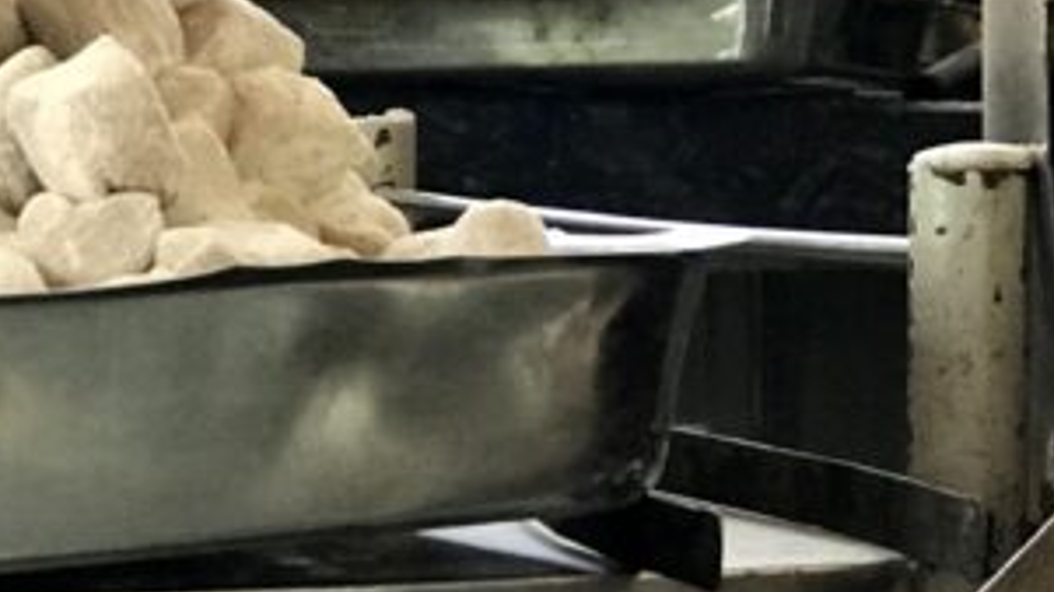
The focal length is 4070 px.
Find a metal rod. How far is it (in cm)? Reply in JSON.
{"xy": [709, 232], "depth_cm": 130.0}
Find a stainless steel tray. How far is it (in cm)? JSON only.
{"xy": [8, 418], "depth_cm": 114.0}
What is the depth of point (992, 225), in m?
1.365
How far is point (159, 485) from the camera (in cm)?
116.0
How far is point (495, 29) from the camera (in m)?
2.007
